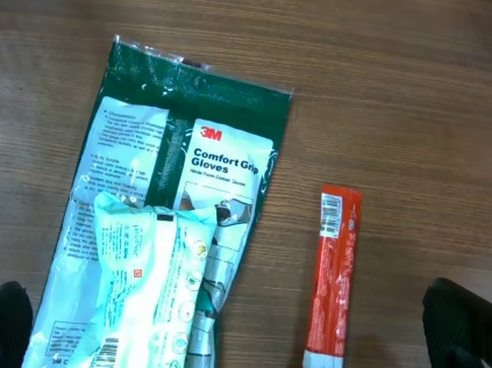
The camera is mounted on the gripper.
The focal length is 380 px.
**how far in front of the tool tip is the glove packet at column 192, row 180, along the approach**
Around 16.8 cm

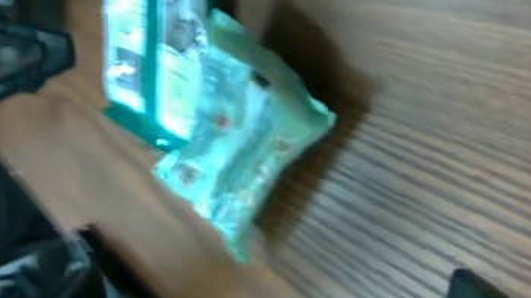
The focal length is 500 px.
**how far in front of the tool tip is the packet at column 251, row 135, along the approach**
Around 14.1 cm

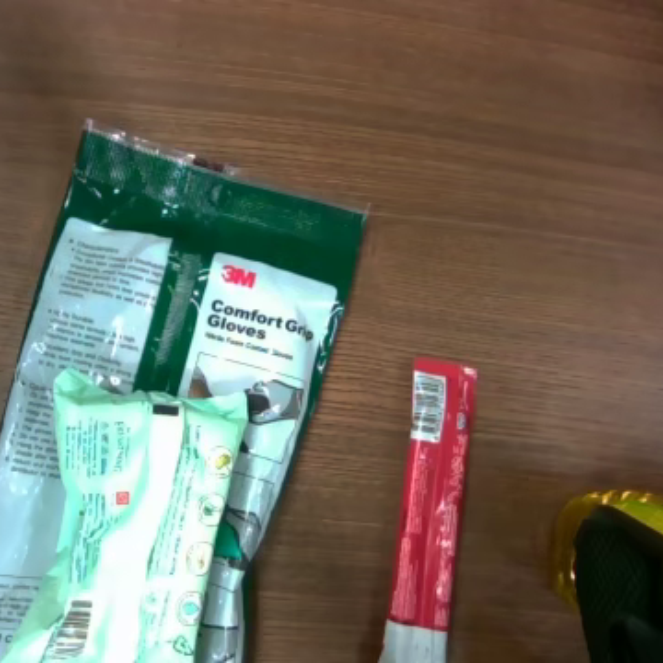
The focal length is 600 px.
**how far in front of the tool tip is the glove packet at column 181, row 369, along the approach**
Around 16.3 cm

